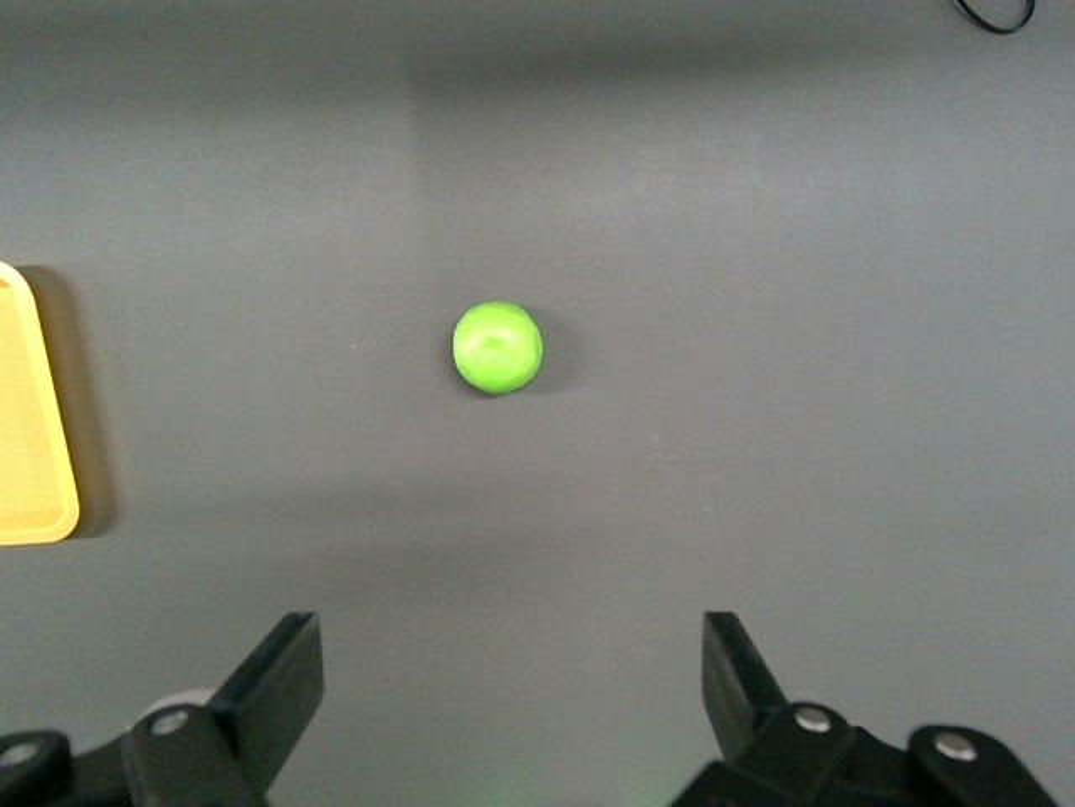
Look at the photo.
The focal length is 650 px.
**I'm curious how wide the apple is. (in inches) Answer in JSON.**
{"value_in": 3.0}

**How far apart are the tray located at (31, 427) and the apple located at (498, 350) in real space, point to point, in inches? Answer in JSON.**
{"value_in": 18.6}

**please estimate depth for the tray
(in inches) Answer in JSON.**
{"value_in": 24.5}

